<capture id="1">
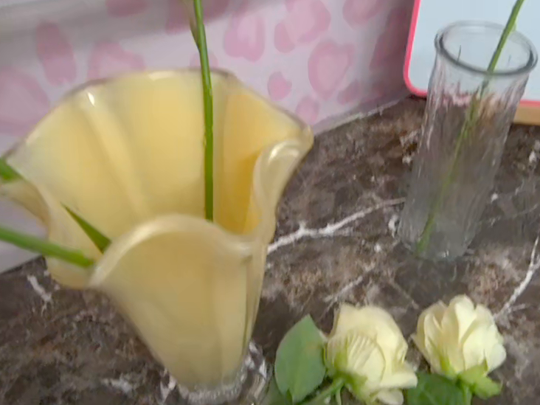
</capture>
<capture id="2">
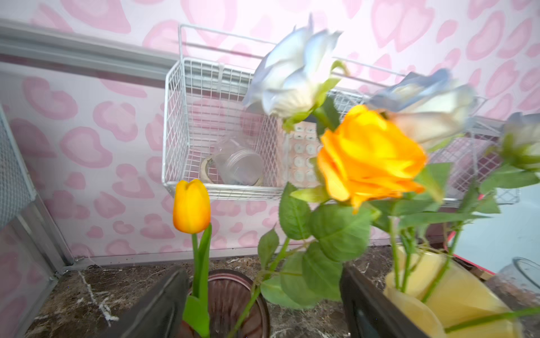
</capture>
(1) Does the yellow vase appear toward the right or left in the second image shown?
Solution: right
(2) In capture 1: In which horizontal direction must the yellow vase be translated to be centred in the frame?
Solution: right
